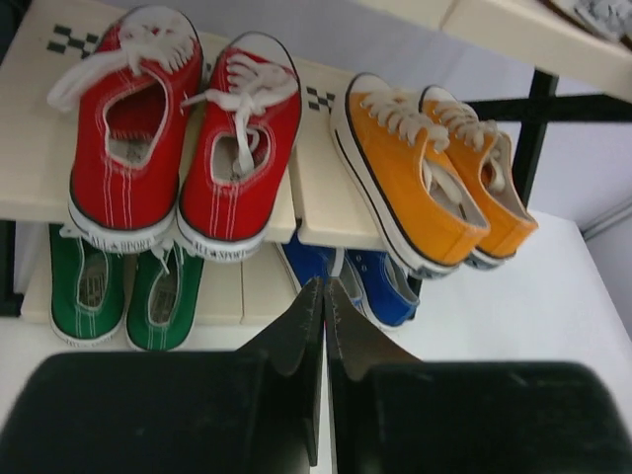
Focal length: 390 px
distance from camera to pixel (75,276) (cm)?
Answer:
Along the camera's viewing axis, pixel (75,276) is 37.5 centimeters out.
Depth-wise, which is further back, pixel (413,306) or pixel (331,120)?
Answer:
Out of pixel (413,306) and pixel (331,120), the one further from the camera is pixel (413,306).
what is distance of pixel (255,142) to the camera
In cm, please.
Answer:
The distance from the camera to pixel (255,142) comes out to 28.2 centimeters.
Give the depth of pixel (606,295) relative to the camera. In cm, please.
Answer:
Seen from the camera, pixel (606,295) lies at a depth of 84.0 centimeters.
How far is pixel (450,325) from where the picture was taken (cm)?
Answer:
From where the picture was taken, pixel (450,325) is about 62.7 centimeters away.
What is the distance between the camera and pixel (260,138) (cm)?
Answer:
Pixel (260,138) lies at roughly 28.3 centimeters from the camera.
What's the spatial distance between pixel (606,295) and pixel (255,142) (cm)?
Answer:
From pixel (606,295) to pixel (255,142) it is 90.0 centimeters.
